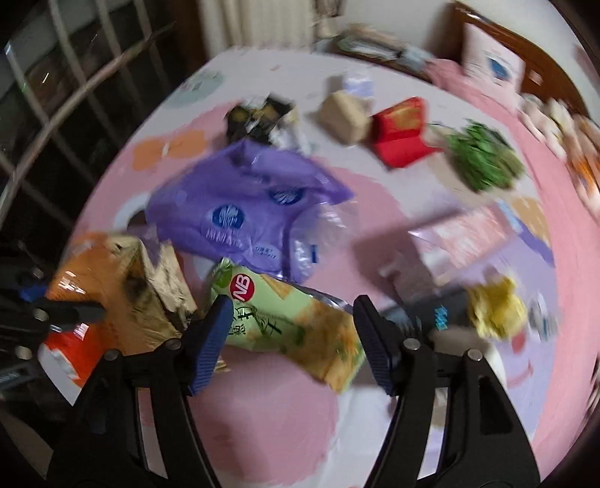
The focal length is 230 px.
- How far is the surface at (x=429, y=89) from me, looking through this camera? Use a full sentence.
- From the viewpoint of this photo, the surface at (x=429, y=89) is 29.8 cm away.
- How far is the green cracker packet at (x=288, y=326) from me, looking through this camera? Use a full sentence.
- From the viewpoint of this photo, the green cracker packet at (x=288, y=326) is 12.7 cm away.
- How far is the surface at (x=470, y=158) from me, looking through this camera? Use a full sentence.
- From the viewpoint of this photo, the surface at (x=470, y=158) is 19.3 cm away.
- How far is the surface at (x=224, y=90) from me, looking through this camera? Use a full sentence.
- From the viewpoint of this photo, the surface at (x=224, y=90) is 28.1 cm away.
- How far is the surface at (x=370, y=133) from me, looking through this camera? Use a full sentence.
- From the viewpoint of this photo, the surface at (x=370, y=133) is 21.9 cm away.
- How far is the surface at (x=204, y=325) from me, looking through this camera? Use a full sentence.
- From the viewpoint of this photo, the surface at (x=204, y=325) is 8.5 cm away.
